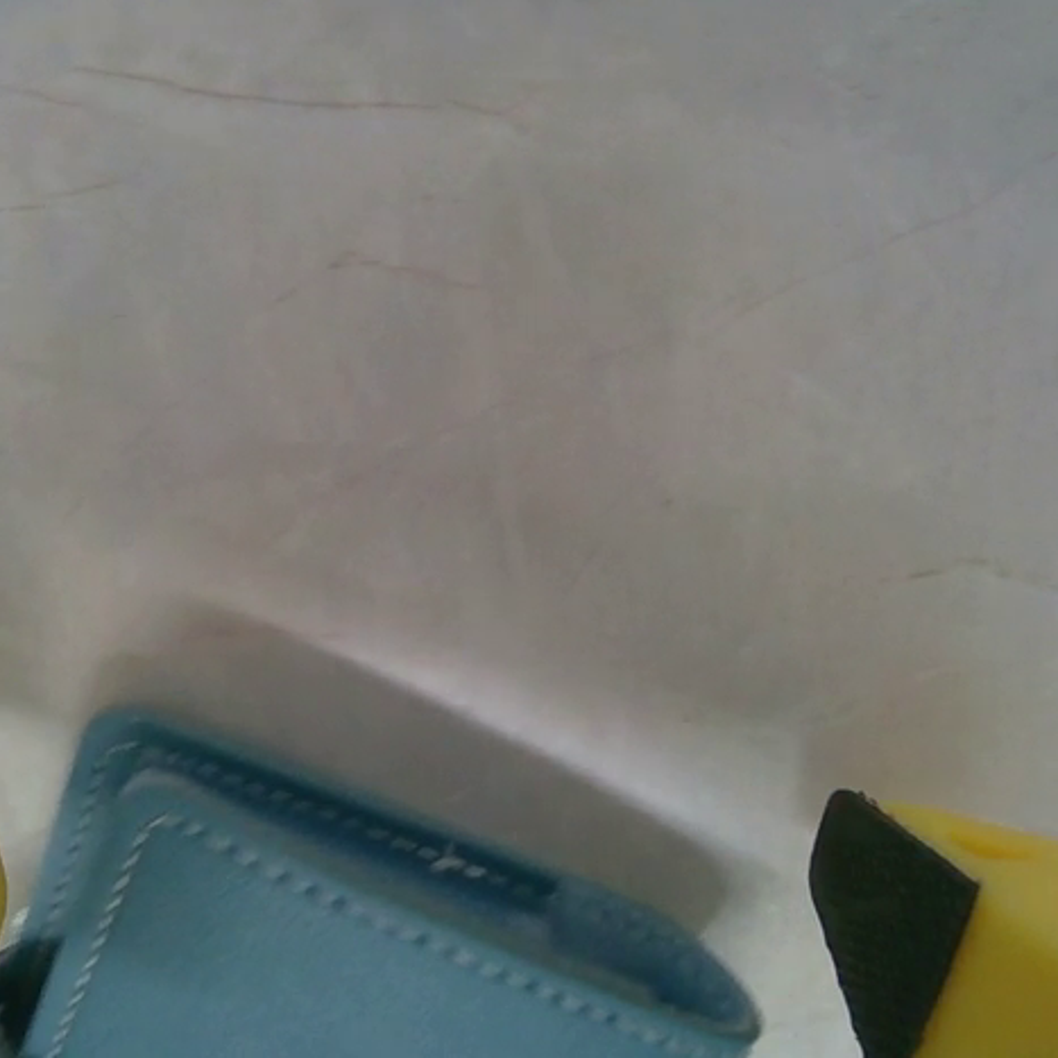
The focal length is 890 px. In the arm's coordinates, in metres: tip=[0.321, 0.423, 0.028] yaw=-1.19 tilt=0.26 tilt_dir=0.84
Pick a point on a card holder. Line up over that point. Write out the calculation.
Card holder: at (365, 925)
Spot straight below the gripper: (423, 789)
Gap right in the picture: about -0.005 m
Gap up in the picture: about -0.007 m
Picture right, in the arm's axes = (cos(yaw), sin(yaw)) = (cos(-1.19), sin(-1.19)) = (0.372, -0.928)
Picture up, in the arm's axes = (-sin(yaw), cos(yaw)) = (0.928, 0.372)
Move = gap right * picture right + gap up * picture up = -0.005 * (0.372, -0.928) + (-0.007) * (0.928, 0.372) = (-0.008, 0.002) m
Goal = tip + move = (0.321, 0.423) + (-0.008, 0.002) = (0.313, 0.425) m
Distance to move = sqrt((-0.008)^2 + 0.002^2) = 0.008 m
Lined up before moving (within 0.02 m)? 0.008 < 0.02, so yes
